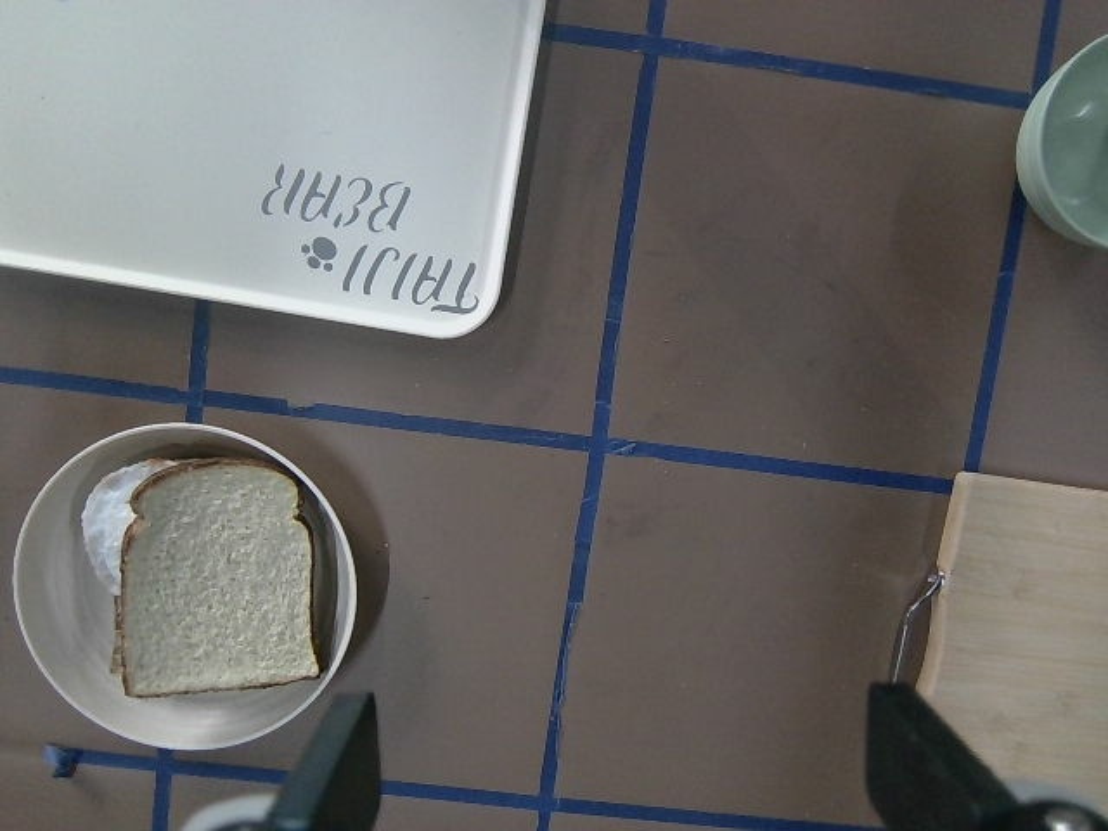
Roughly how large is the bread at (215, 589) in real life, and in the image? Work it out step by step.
Physical span ≈ 13.7 cm
Edges: (208, 459), (221, 689)
Apparent span = √((221 − 208)² + (689 − 459)²) = 230 px
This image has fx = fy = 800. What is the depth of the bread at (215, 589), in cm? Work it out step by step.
Distance from the camera = focal length × physical span ÷ apparent span = 800 × 13.7 ÷ 230 = 47.7 cm
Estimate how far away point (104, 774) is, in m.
0.51
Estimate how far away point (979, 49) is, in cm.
47.5
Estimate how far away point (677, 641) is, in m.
0.51
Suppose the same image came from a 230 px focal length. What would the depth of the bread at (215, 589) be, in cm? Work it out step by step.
Distance from the camera = focal length × physical span ÷ apparent span = 230 × 13.7 ÷ 230 = 13.7 cm
